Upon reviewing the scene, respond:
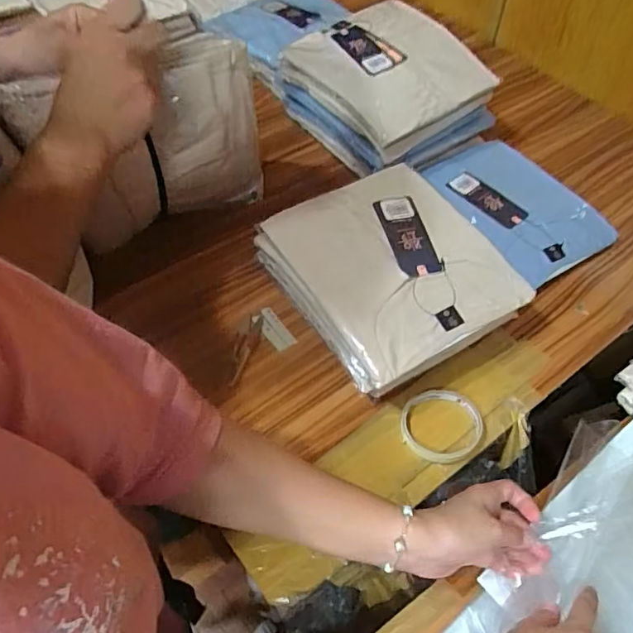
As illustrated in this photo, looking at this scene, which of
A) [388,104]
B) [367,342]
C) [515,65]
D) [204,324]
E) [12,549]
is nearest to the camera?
[12,549]

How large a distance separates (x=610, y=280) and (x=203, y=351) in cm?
53.7

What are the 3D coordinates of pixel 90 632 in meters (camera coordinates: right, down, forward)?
(-0.104, 0.147, 0.236)

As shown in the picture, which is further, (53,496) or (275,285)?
(275,285)

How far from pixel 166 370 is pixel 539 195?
604 mm

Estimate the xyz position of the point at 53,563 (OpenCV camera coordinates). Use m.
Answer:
(-0.112, 0.107, 0.223)

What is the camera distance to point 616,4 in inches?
35.63

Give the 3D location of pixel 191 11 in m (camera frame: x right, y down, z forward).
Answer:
(-0.220, -0.537, 1.024)

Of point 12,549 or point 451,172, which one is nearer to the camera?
point 12,549

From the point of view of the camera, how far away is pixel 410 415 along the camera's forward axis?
561 mm

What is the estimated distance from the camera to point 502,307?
1.857 ft

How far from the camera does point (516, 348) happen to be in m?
0.626

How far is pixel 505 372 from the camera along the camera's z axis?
602 mm

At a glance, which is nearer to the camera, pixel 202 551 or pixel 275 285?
pixel 275 285

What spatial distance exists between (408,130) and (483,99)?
145mm

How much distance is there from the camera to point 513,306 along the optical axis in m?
0.569

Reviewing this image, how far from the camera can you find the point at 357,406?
57.5cm

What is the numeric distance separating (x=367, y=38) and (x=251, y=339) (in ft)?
1.588

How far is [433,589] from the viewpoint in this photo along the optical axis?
457 millimetres

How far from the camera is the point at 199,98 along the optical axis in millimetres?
639

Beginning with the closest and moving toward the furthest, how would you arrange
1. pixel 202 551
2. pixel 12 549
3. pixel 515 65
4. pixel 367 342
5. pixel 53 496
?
pixel 12 549 < pixel 53 496 < pixel 367 342 < pixel 515 65 < pixel 202 551

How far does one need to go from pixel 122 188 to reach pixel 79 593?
1.585ft

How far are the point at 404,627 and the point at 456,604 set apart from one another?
0.053 meters
